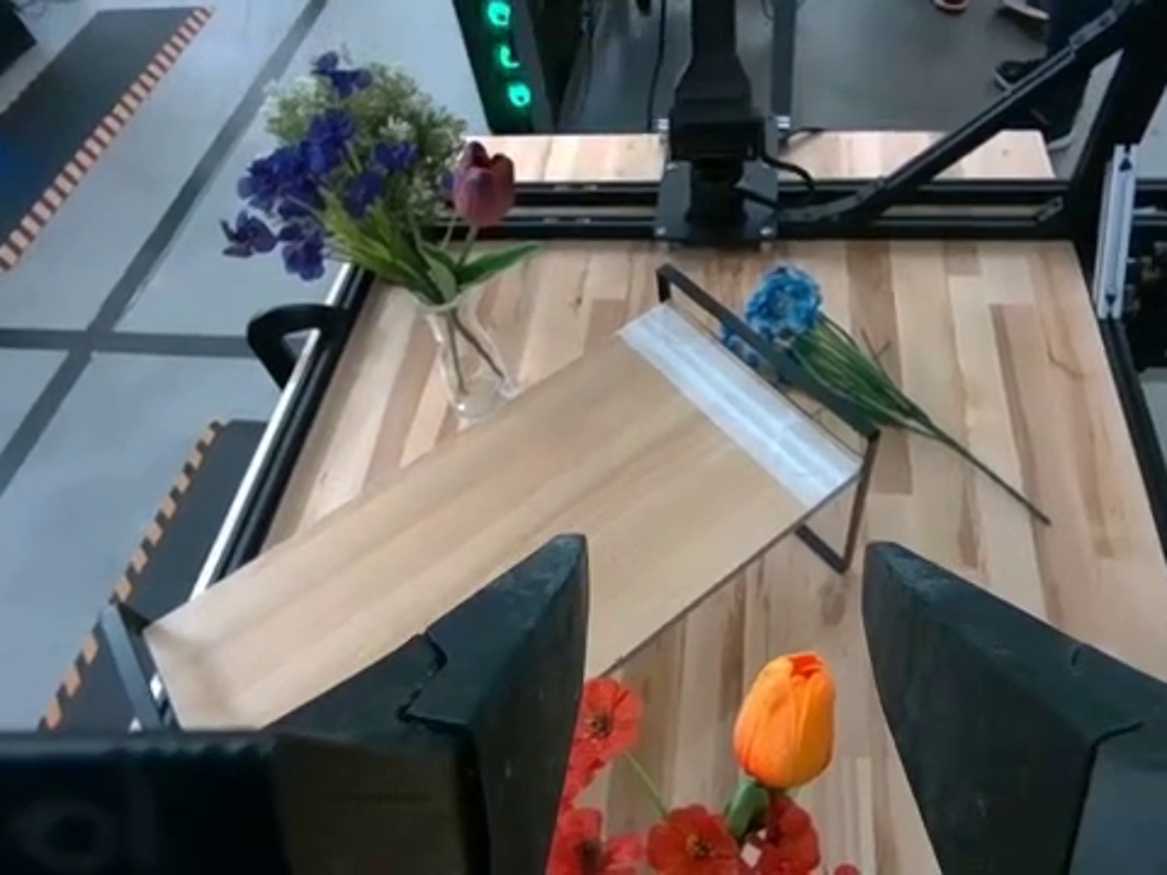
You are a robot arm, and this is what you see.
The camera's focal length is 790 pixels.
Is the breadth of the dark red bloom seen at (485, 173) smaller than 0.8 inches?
nope
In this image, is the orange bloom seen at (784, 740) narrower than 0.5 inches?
nope
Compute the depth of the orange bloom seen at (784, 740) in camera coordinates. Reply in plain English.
The camera is separated from the orange bloom seen at (784, 740) by 10.0 inches.
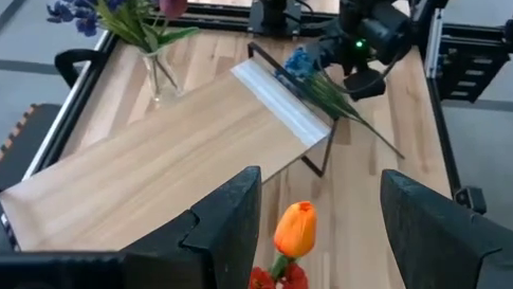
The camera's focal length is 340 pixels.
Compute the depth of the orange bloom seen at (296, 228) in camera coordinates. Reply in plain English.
The camera is separated from the orange bloom seen at (296, 228) by 10.6 inches.
